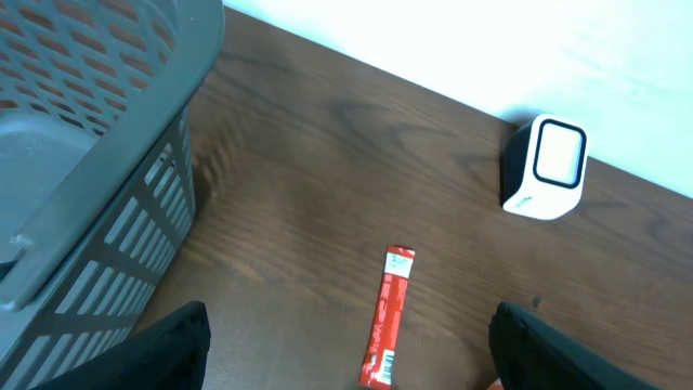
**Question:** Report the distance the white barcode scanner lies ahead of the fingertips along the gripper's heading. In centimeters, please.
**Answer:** approximately 36.0 centimeters

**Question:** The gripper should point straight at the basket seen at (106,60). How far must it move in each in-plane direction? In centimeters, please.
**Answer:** 17.3 centimeters left, 5.0 centimeters up

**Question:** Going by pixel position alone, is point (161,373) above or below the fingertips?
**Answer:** below

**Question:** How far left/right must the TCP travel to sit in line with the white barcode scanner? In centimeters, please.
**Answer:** 25.3 centimeters right

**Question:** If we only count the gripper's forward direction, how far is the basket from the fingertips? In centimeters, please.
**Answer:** approximately 19.4 centimeters

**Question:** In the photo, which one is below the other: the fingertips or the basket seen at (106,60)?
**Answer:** the fingertips

